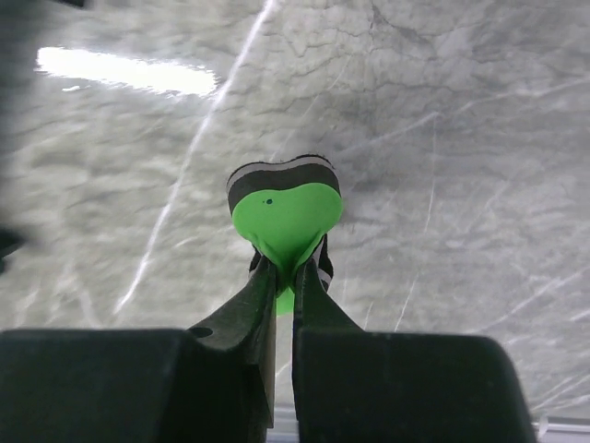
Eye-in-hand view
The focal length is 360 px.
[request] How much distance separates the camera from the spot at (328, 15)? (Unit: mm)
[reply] 135 mm
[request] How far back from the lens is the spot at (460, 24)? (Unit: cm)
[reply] 13.8 cm
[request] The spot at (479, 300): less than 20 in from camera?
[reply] yes
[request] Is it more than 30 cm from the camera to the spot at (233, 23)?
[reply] no
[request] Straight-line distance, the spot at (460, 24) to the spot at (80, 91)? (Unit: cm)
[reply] 15.5 cm
